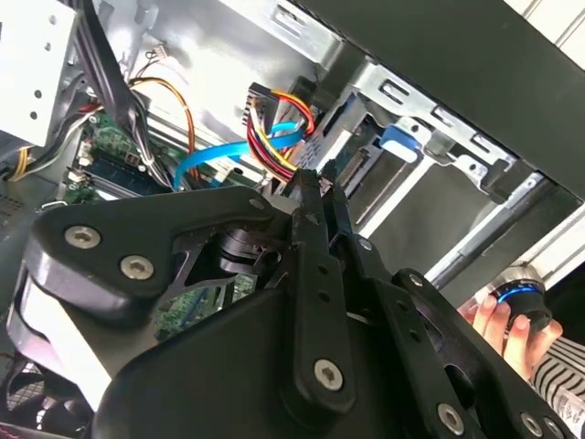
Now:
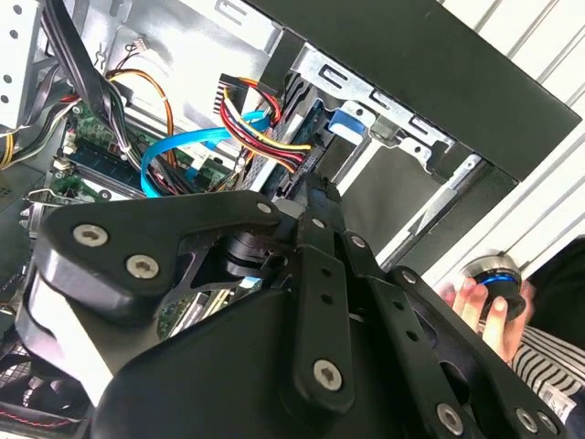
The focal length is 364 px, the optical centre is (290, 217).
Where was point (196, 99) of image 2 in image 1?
[219, 108]
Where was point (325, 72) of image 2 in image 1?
[386, 87]
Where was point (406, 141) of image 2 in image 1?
[461, 158]
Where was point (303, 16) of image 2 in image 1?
[369, 27]
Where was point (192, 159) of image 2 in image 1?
[215, 171]
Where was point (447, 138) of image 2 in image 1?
[509, 156]
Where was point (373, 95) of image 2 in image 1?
[435, 111]
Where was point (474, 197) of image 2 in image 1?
[534, 217]
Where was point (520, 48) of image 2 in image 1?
hidden
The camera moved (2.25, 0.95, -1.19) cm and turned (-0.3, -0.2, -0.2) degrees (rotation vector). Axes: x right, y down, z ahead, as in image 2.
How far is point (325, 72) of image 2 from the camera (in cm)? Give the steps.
Match in image 1: (386, 87)
Lens distortion: small
Corrected for the turn = (386, 87) rotated by (0.3, 0.2, 0.2) degrees = (388, 85)
Disparity in x = 388 − 325 = 63 px
Pixels from centre = 388 − 290 = 98 px
Depth = (focal length × move right − pixels from centre × move ahead) / disparity = (364 × 2.25 − 98 × (-1.19)) / 63 = (819 − (-116.62)) / 63 = 935.62 / 63 = 14.9 cm
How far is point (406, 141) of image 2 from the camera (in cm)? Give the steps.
Match in image 1: (461, 158)
Lens distortion: small
Corrected for the turn = (461, 158) rotated by (0.3, 0.2, 0.2) degrees = (463, 157)
Disparity in x = 463 − 406 = 57 px
Pixels from centre = 463 − 290 = 173 px
Depth = (focal length × move right − pixels from centre × move ahead) / disparity = (364 × 2.25 − 173 × (-1.19)) / 57 = (819 − (-205.87)) / 57 = 1024.87 / 57 = 18.0 cm
